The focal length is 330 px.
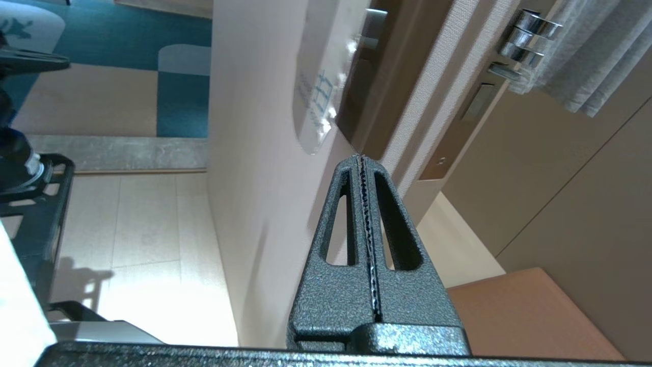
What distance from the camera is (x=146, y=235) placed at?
1.106 meters

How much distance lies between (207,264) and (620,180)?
42.98 inches

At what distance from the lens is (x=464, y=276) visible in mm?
771

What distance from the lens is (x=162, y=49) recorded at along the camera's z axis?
208.8cm

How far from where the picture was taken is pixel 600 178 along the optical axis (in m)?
0.631

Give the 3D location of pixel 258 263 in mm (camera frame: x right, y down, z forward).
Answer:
(-144, 163, 675)

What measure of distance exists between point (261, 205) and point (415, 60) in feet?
1.496

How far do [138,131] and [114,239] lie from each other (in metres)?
0.609

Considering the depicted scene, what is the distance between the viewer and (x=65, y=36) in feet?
6.279

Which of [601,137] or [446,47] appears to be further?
[601,137]

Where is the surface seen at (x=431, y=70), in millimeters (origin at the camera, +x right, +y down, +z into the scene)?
(68, -75, 218)

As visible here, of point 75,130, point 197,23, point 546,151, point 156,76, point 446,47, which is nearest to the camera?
point 446,47

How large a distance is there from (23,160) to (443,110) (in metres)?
0.613

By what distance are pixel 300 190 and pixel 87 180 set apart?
1.145 meters

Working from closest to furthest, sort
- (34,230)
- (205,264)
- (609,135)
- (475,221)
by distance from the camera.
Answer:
(34,230) < (609,135) < (475,221) < (205,264)

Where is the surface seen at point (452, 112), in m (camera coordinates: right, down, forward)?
(0.084, -0.048, 0.223)

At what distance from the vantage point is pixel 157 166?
132.3 cm

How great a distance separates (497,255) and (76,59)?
2.216m

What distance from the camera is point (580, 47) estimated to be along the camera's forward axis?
0.580 m

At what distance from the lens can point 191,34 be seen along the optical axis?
2.358 meters

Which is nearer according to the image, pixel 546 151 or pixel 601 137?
pixel 601 137

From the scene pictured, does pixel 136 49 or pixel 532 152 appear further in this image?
pixel 136 49

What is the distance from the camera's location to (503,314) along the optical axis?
0.597 metres
